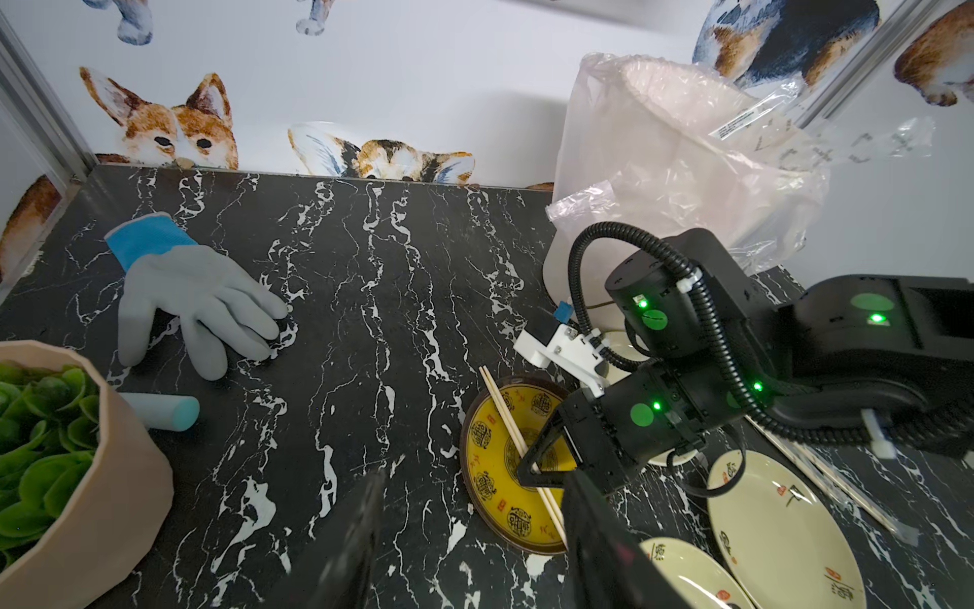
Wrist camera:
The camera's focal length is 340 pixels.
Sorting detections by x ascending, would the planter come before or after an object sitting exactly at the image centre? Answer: Before.
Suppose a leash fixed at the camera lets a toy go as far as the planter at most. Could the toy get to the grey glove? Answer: No.
